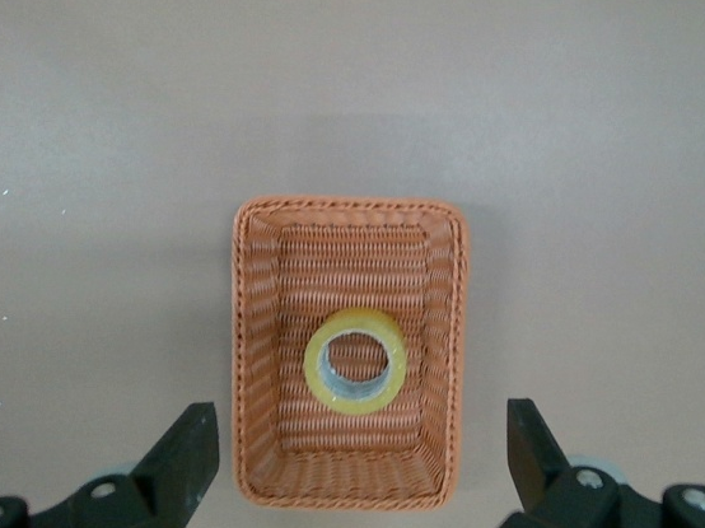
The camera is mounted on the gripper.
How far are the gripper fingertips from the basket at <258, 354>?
41.9 cm

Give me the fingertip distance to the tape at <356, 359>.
43.1 cm

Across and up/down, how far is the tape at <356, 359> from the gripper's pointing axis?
left by 3.1 cm and down by 14.2 cm

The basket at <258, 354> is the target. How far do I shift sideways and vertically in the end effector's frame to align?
left by 13.8 cm and down by 12.4 cm

